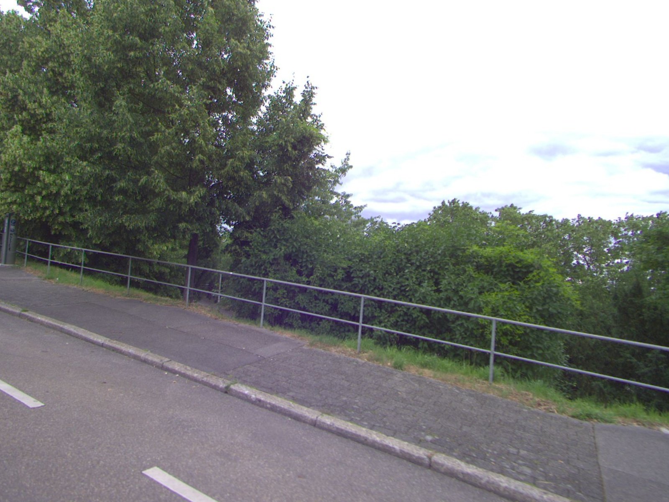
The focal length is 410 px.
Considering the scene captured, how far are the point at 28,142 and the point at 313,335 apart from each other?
37.1 feet

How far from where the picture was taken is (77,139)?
8.08 m

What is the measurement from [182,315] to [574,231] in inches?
1791

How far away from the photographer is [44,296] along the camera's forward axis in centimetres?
866

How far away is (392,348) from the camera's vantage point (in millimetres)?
8588

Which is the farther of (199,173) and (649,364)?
(649,364)

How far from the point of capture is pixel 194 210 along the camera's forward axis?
27.7 ft

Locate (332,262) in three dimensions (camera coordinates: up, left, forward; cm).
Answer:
(-23, 5, 871)

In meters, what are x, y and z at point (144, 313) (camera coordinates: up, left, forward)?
(-1.17, 3.70, 7.81)

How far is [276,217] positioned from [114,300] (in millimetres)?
4019

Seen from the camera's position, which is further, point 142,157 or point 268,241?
point 268,241

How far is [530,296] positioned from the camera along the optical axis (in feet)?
24.5

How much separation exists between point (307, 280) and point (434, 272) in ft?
8.91

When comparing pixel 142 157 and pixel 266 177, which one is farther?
pixel 266 177

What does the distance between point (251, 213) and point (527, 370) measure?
20.7 feet

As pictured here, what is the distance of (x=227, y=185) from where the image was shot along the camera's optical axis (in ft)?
28.8

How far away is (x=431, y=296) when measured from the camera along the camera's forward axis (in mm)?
8337

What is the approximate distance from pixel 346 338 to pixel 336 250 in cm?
188

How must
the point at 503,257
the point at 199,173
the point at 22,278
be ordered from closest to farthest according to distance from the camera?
1. the point at 503,257
2. the point at 199,173
3. the point at 22,278

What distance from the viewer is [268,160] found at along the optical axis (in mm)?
9849

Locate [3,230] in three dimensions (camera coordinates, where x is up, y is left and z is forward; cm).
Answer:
(78, 1299, 1543)

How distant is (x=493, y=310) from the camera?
729cm

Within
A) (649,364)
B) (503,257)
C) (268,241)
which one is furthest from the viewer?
(649,364)
